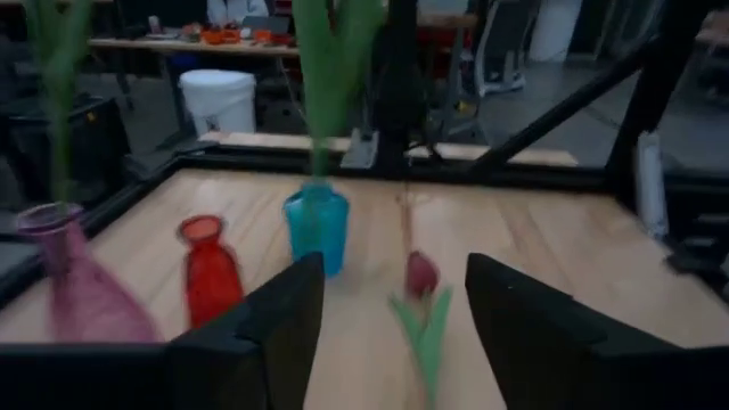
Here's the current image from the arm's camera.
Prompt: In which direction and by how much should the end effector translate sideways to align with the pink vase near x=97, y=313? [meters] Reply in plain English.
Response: Taken left-right from the claw, the pink vase near x=97, y=313 is located 0.209 m left.

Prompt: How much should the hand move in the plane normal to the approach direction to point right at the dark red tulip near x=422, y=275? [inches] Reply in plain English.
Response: The sideways and vertical offset from the gripper's axis to the dark red tulip near x=422, y=275 is 1.8 in right and 5.4 in down.

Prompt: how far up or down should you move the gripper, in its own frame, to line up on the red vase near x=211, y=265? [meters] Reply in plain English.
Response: The up/down offset of the red vase near x=211, y=265 from the tool axis, in the gripper's own frame, is 0.089 m down.

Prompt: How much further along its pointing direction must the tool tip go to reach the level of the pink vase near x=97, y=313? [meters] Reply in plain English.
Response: The fingertips would draw even with the pink vase near x=97, y=313 after a forward move of 0.128 m.

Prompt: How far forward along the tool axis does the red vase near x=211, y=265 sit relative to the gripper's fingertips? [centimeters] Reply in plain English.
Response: In the pointing direction, the distance still to close between the jaws and the red vase near x=211, y=265 is 16.6 cm.

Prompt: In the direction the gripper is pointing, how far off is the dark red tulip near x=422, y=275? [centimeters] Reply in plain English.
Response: Ignoring sideways offset, the dark red tulip near x=422, y=275 is ahead of the fingertips along the gripper's pointing direction by 23.4 cm.

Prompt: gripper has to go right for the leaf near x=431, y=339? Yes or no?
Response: yes

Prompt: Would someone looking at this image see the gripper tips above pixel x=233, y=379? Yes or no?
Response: Yes.

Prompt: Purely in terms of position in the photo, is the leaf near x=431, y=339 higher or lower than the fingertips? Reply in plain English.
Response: The leaf near x=431, y=339 is lower in the photo.

